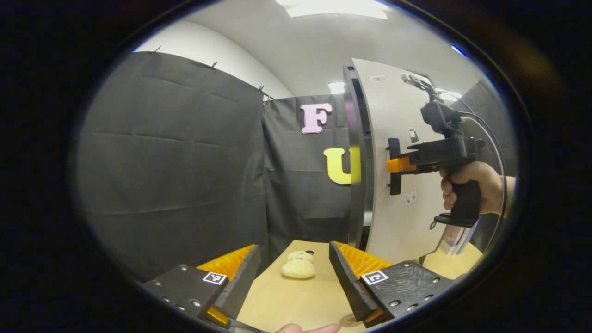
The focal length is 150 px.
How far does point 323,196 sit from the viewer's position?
1.06m

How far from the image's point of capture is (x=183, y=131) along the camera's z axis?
1.928ft

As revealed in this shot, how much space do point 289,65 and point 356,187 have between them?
2707 mm

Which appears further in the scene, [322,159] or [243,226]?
[322,159]

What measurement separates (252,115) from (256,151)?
1.163 feet

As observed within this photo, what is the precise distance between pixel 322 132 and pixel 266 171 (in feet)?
1.88

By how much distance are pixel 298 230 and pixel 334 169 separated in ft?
2.00

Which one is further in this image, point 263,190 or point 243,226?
point 263,190

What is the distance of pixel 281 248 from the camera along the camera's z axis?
1.08 m

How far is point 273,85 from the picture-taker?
2.13 m

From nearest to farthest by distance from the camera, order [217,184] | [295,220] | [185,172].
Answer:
[185,172] < [217,184] < [295,220]

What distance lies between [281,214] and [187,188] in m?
0.73

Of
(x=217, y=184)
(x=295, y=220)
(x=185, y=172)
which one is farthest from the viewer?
(x=295, y=220)

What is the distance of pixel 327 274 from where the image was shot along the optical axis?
493mm

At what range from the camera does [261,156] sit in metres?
1.14

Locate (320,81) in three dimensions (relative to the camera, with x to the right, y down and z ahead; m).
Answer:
(0.536, -2.071, 2.557)

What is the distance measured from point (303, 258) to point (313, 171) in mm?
719

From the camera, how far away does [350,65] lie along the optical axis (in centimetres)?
42.9

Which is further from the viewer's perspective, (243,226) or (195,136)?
(243,226)

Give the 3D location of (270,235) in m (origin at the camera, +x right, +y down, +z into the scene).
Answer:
(-0.206, 0.626, 1.109)

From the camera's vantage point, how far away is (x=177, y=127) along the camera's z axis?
552 mm

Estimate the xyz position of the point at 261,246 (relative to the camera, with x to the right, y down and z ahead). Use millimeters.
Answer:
(-251, 658, 951)

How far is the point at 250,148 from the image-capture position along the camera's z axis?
1040 mm
